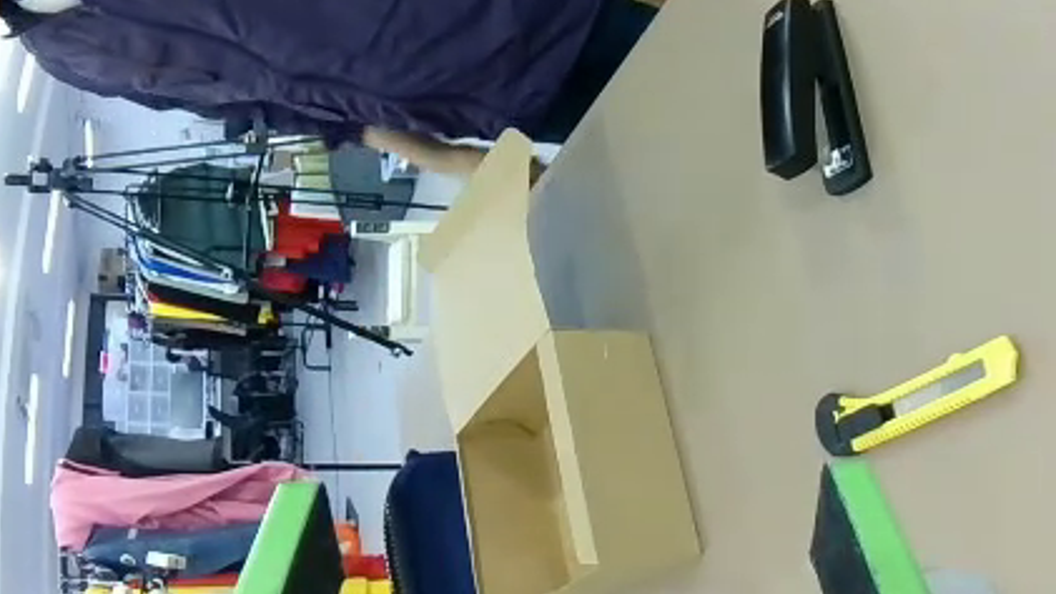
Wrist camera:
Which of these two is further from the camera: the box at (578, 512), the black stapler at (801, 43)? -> box
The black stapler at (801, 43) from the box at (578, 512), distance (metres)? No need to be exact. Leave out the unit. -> 0.34
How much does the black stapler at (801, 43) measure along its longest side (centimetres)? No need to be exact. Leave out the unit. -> 10
